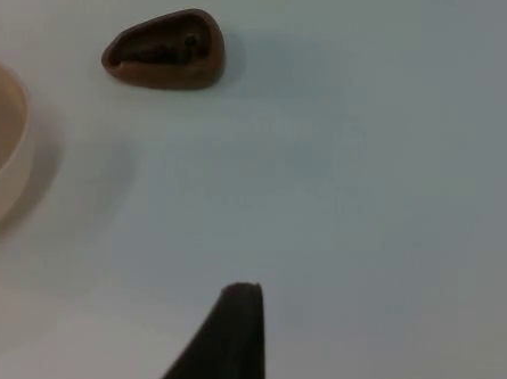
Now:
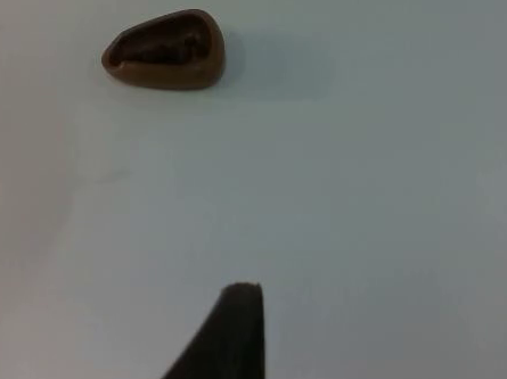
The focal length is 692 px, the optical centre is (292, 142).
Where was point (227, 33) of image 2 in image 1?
[227, 33]
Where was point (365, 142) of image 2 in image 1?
[365, 142]
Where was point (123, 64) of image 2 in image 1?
[123, 64]
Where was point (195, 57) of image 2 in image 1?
[195, 57]
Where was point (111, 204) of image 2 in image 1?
[110, 204]
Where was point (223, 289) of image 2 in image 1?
[224, 289]
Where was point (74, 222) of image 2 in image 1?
[74, 223]
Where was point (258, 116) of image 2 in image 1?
[258, 116]
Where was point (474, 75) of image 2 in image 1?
[475, 75]
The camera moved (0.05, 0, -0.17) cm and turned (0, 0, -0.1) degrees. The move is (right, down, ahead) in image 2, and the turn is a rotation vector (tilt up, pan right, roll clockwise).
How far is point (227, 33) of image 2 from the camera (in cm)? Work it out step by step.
Same point in image 1: (227, 33)
Lens distortion: small
Corrected for the turn = (227, 33) rotated by (0, 0, 0.1) degrees = (227, 33)
Parallax in x = 227 - 227 = 0 px, too small to triangulate
Depth ≈ 58.1 cm
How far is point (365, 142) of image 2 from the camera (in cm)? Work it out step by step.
Same point in image 1: (365, 142)
Lens distortion: small
Corrected for the turn = (365, 142) rotated by (0, 0, 0.1) degrees = (365, 142)
Parallax in x = 365 - 365 = 0 px, too small to triangulate
Depth ≈ 49.8 cm
